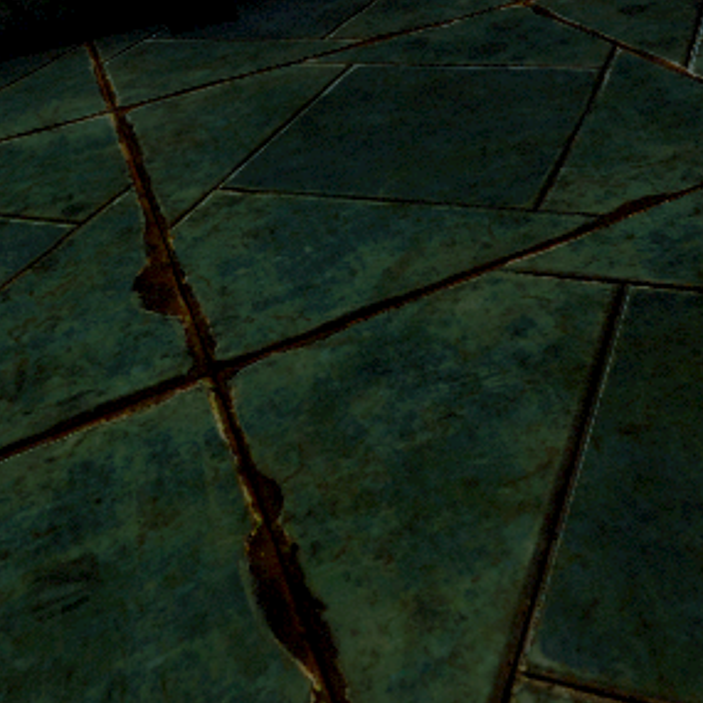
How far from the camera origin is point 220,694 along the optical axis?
291cm

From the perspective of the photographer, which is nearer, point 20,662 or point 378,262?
point 20,662

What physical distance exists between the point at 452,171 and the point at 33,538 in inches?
132

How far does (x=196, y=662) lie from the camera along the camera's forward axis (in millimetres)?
3018

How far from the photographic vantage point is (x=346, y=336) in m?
4.21

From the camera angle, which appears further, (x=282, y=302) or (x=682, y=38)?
(x=682, y=38)

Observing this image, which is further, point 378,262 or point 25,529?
point 378,262

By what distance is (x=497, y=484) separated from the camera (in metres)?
3.32

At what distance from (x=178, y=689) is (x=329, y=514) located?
2.66ft

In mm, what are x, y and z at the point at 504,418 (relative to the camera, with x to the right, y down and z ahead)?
(703, 279, 3580)

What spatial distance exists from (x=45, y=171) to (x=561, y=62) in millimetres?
4369

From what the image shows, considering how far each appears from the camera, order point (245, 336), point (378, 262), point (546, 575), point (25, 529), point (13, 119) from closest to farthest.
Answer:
point (546, 575) < point (25, 529) < point (245, 336) < point (378, 262) < point (13, 119)

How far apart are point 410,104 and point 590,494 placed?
4082mm

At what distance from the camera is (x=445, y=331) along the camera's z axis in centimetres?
409

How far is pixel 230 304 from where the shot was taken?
4.61m

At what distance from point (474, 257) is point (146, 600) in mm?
2463

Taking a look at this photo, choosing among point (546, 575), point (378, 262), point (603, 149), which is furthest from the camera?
point (603, 149)

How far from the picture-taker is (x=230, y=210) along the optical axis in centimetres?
543

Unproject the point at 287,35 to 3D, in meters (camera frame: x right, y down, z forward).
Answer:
(-0.67, -3.37, 8.09)

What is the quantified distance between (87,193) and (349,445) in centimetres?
343

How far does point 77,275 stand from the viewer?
5.12 metres

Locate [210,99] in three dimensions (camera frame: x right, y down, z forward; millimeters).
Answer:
(-1248, -2303, 7030)

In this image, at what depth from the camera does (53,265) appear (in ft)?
17.3
